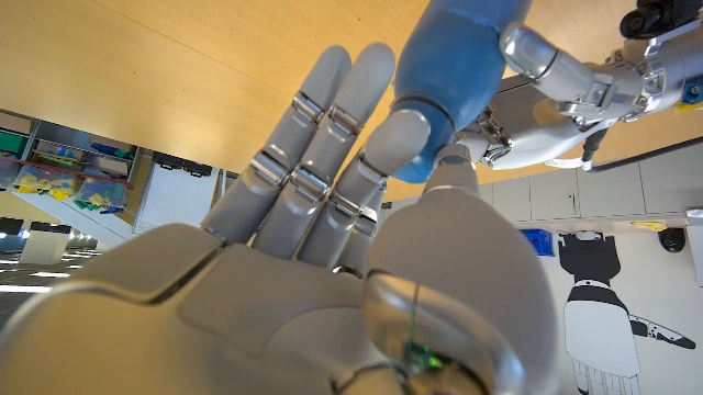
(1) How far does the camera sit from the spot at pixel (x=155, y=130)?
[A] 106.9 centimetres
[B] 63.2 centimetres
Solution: A
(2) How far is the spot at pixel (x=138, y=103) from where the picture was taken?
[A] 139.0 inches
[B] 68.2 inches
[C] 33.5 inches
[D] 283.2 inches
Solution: C
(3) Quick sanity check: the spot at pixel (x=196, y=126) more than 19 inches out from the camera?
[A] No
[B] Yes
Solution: B
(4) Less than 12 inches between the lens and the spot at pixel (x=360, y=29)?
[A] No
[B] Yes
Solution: A
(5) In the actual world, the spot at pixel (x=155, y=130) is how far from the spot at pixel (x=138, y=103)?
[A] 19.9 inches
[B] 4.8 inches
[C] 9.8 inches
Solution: C
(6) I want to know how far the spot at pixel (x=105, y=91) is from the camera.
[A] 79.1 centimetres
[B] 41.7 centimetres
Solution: A
